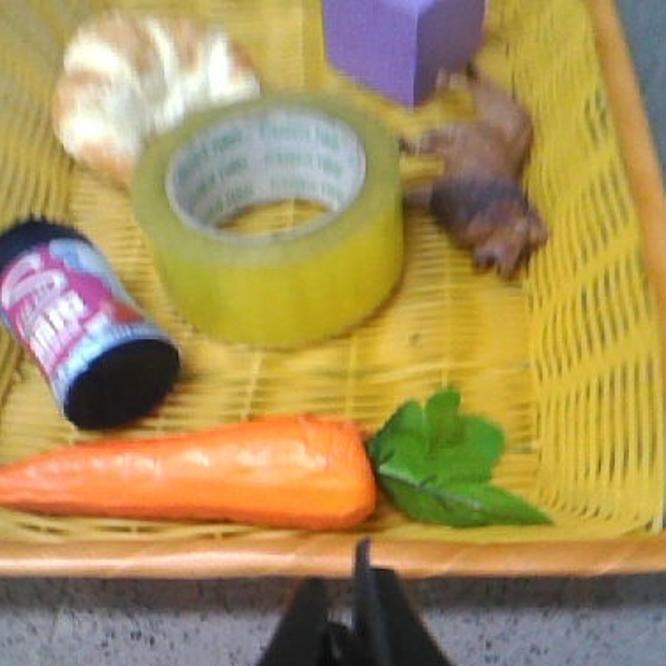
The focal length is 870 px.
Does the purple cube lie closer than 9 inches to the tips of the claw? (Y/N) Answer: N
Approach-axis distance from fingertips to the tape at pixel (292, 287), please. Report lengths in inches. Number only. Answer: 8.9
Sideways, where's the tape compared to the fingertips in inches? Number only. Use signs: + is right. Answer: -0.8
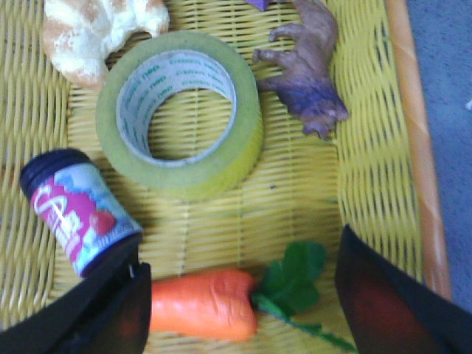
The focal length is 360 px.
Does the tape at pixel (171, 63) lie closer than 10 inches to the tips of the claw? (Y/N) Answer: Y
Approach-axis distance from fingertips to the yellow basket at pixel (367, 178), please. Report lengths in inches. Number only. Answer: 5.1
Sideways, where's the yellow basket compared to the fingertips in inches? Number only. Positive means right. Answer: +3.4
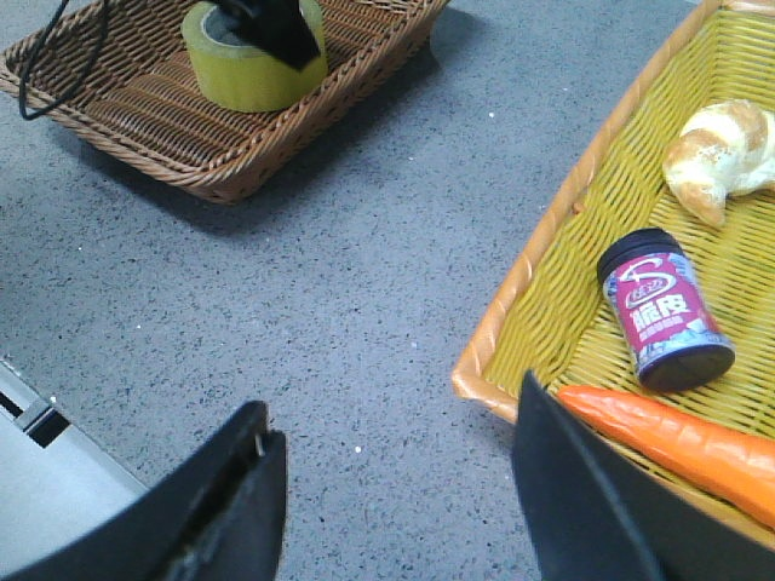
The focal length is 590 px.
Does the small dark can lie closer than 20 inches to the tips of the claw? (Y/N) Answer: Y
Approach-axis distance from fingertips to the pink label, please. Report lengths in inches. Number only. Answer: 7.4
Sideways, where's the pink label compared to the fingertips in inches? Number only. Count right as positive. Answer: +5.4
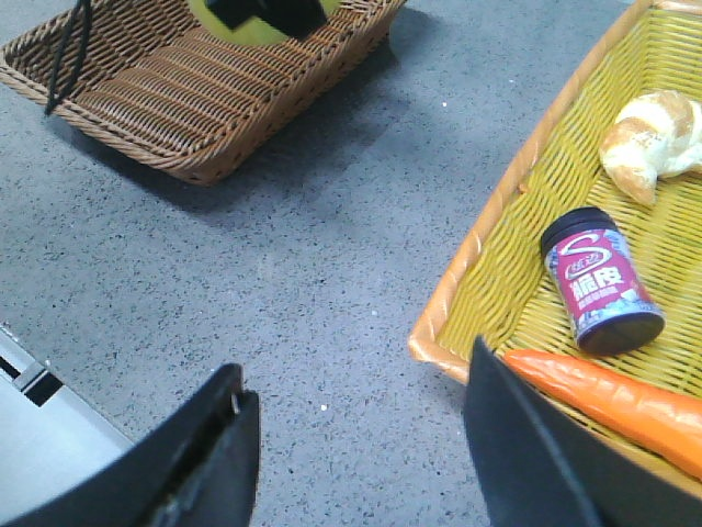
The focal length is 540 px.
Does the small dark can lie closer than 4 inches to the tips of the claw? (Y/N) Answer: N
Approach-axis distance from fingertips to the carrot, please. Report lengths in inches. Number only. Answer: 5.0
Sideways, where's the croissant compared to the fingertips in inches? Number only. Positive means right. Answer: +8.1
